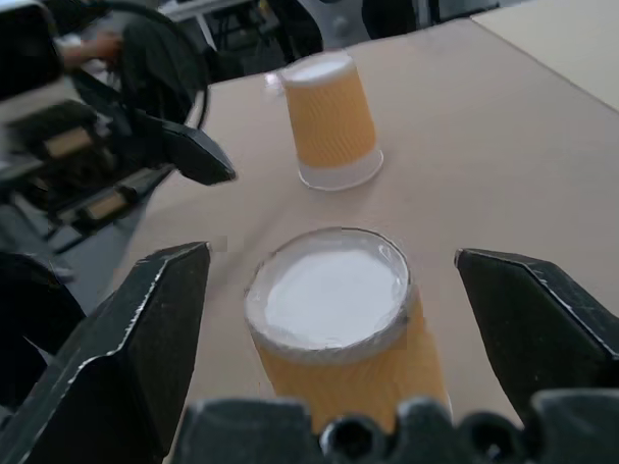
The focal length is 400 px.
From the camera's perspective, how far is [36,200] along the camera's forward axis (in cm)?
19.3

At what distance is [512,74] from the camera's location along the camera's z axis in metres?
0.40

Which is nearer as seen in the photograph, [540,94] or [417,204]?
[417,204]

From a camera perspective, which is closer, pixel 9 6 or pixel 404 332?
pixel 404 332

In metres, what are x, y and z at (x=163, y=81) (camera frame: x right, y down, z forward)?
(-0.084, -0.087, 0.232)

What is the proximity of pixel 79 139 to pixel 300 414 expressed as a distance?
0.626 feet

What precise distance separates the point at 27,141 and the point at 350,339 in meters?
0.17

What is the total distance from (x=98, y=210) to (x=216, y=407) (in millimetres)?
184

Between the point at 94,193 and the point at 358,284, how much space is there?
15.5 centimetres

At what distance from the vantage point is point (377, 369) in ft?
0.37

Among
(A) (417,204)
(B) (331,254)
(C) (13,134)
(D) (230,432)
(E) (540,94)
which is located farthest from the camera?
(E) (540,94)

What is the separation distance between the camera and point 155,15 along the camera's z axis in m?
0.22

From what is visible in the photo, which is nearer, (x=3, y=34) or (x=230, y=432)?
(x=230, y=432)

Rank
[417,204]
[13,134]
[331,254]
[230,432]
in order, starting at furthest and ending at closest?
1. [417,204]
2. [13,134]
3. [331,254]
4. [230,432]

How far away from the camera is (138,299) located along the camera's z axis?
0.212 feet

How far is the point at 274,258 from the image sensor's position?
144mm

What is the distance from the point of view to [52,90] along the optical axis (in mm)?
188

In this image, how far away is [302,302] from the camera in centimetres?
12.6

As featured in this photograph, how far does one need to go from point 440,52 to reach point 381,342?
1.590 ft

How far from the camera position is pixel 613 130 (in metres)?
0.29

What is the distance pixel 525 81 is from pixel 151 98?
0.34m

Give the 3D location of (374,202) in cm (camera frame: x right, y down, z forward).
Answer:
(4.8, -2.2, 29.6)

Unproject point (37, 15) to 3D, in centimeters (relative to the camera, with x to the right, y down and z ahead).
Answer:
(-11.6, -9.2, 17.0)
